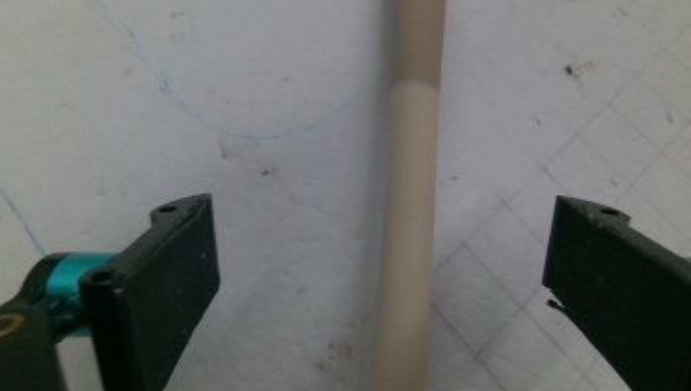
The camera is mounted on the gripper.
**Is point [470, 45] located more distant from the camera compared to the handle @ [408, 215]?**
Yes

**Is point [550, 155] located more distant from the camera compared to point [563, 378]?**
Yes

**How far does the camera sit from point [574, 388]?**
4.2 in or so.

